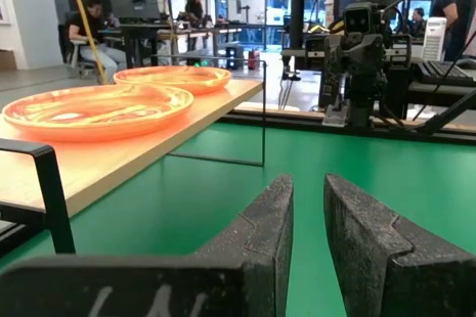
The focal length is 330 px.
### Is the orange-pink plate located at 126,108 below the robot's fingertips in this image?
no

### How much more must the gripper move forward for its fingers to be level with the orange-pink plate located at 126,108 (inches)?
around 9.9 in

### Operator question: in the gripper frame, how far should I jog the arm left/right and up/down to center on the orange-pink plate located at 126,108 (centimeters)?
17.8 cm to the left and 3.9 cm down

